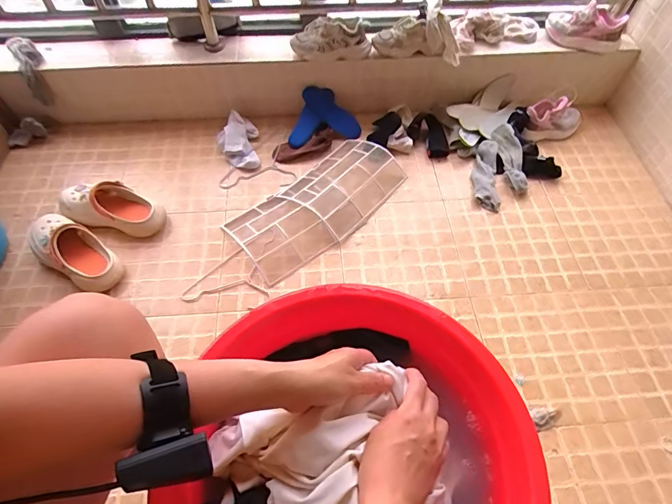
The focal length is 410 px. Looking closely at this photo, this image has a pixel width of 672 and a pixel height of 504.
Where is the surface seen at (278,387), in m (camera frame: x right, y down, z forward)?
(-0.055, 0.131, 0.393)

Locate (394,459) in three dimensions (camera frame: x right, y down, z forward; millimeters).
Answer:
(56, 199, 391)

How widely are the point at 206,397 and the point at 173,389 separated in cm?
3.5

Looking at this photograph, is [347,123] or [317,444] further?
[347,123]

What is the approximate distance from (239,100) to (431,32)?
0.597 metres

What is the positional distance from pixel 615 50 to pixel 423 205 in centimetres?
71.4

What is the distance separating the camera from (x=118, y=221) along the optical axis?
1.029 metres

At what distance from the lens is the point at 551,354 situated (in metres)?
0.920

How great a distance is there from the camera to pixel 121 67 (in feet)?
3.575

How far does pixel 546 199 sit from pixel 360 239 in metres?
0.546

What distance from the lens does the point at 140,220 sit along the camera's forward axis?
104.2 centimetres

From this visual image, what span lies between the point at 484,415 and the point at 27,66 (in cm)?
133.9

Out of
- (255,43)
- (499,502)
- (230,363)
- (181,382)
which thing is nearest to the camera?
(181,382)

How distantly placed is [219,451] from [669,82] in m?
1.466

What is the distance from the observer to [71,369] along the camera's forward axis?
1.084 feet

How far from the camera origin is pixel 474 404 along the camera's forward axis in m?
0.504

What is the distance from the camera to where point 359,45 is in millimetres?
1153

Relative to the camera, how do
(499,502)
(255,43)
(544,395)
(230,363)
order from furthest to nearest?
(255,43)
(544,395)
(499,502)
(230,363)

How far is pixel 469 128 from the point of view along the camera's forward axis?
123.1 cm

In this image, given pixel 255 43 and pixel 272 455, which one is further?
pixel 255 43

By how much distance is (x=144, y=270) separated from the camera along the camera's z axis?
1.023m

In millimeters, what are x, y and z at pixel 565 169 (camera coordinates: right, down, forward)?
(683, -245, 1213)

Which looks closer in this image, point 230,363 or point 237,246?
point 230,363
